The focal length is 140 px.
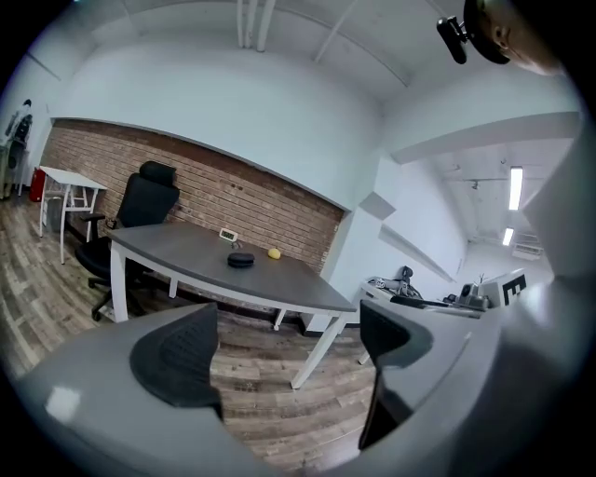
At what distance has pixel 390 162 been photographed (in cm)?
121.9

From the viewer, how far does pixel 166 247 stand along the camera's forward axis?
46.9 centimetres

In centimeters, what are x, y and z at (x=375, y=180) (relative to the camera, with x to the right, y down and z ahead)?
(75.7, -52.7, 116.5)

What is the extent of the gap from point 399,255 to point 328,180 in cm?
172.3

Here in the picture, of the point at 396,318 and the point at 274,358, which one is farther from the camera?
the point at 274,358

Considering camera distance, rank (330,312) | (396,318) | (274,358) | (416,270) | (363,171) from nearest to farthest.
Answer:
1. (396,318)
2. (330,312)
3. (274,358)
4. (363,171)
5. (416,270)

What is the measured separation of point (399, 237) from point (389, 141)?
124.4cm

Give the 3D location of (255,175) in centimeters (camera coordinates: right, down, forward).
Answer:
(-35.7, -54.7, 118.5)

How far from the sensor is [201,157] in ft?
3.33

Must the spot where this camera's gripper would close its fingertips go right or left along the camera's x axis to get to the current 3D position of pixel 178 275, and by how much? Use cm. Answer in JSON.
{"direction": "left", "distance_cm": 43.2}

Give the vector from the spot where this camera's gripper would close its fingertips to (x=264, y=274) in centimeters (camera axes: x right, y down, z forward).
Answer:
(-16.6, 14.0, 57.9)

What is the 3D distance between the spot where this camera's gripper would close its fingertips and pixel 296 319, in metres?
1.59

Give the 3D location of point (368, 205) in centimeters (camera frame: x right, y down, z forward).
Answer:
(73.6, -31.1, 130.5)

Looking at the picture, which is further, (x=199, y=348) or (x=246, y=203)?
(x=246, y=203)

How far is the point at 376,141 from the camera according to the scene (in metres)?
1.40

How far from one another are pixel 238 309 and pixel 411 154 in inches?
94.36

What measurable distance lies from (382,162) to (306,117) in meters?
0.86

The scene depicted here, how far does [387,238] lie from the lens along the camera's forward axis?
69.50 inches

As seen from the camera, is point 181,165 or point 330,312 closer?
point 330,312

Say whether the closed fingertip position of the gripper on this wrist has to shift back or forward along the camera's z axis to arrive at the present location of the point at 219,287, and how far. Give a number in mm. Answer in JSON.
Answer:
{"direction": "forward", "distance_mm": 354}

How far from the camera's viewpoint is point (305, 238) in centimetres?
140.3

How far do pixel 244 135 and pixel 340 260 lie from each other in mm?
1421

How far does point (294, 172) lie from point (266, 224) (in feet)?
1.71

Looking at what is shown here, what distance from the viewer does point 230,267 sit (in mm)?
598

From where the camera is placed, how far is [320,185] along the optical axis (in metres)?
1.24

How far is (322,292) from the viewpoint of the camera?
2.492 ft

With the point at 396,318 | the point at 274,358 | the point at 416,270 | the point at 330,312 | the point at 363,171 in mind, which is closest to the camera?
the point at 396,318
